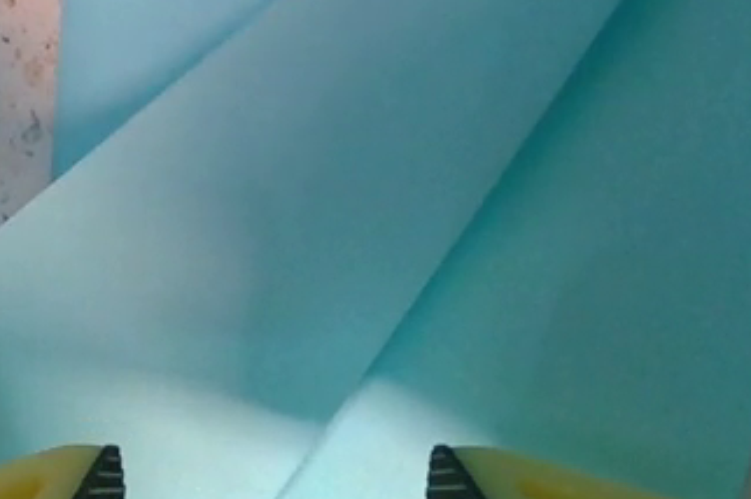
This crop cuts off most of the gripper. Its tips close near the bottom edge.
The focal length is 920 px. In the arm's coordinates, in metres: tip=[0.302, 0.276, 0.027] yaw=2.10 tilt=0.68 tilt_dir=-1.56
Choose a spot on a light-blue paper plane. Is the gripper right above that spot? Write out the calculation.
Light-blue paper plane: at (427, 166)
Where the gripper would land: (362, 426)
Offset right in the image ~ 0.008 m
Offset up in the image ~ 0.032 m
Image right, in the arm's axes = (cos(yaw), sin(yaw)) = (cos(2.10), sin(2.10)) = (-0.505, 0.863)
Image up, in the arm's axes = (-sin(yaw), cos(yaw)) = (-0.863, -0.505)
Move = offset right * image right + offset up * image up = 0.008 * (-0.505, 0.863) + 0.032 * (-0.863, -0.505) = (-0.032, -0.009) m
Goal = tip + move = (0.302, 0.276) + (-0.032, -0.009) = (0.270, 0.267) m
Distance to move = sqrt((-0.032)**2 + (-0.009)**2) = 0.033 m
Lined up (within 0.02 m)? 0.033 >= 0.02, so no
